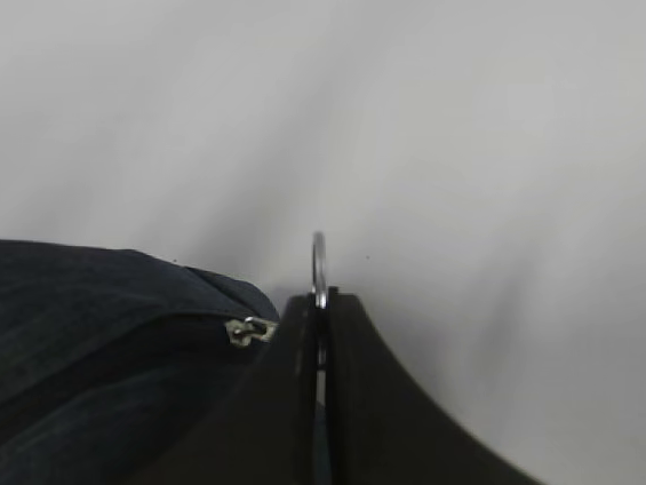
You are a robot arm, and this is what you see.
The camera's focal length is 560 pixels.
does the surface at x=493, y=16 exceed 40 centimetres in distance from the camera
no

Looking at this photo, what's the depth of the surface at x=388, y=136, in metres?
around 0.306 metres

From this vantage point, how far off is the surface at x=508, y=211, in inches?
around 10.3 inches

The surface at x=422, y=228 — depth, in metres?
around 0.274 metres

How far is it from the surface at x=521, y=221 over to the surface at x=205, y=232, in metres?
around 0.173 metres

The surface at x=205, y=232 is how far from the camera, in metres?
around 0.325 metres

